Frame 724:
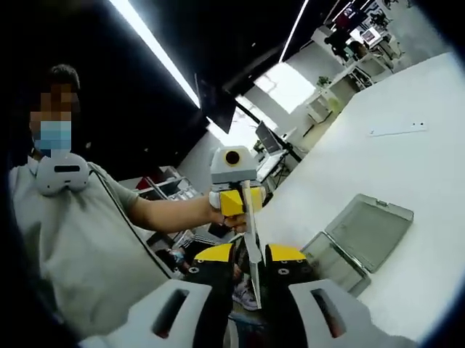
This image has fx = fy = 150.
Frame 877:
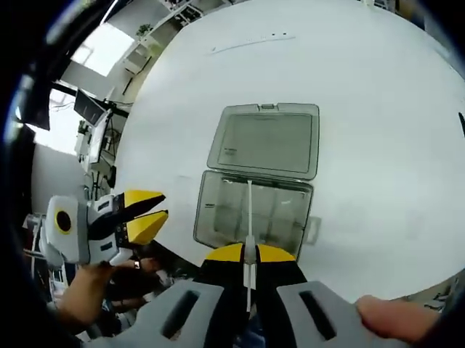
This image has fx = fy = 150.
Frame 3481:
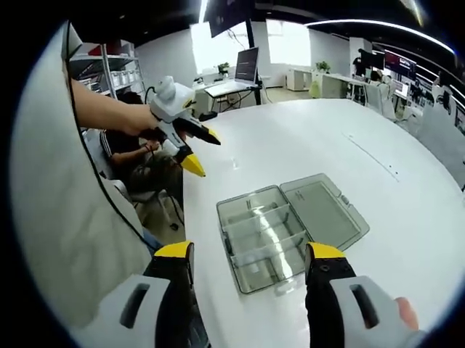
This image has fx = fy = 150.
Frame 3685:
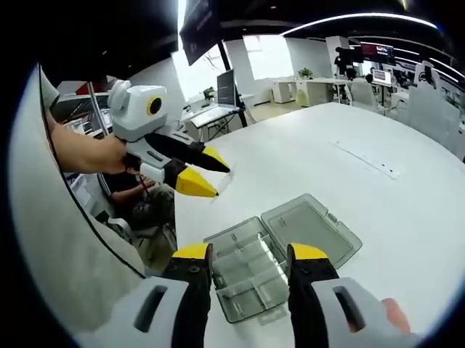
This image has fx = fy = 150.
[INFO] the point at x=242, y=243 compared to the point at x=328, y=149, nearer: point at x=242, y=243
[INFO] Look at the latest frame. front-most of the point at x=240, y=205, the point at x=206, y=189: point at x=206, y=189
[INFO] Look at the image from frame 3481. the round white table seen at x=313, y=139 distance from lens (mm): 475
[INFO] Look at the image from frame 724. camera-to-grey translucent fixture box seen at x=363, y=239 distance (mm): 199
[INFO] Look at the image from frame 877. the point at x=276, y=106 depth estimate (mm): 224
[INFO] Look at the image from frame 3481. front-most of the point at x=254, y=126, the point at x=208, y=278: point at x=208, y=278
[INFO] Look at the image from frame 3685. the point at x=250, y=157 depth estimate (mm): 553
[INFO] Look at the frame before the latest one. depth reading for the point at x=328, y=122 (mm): 574
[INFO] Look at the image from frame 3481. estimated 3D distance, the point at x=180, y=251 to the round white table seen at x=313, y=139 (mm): 509
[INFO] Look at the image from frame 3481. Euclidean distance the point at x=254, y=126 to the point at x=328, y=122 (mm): 330
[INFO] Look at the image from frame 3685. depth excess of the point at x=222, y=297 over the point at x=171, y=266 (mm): 109
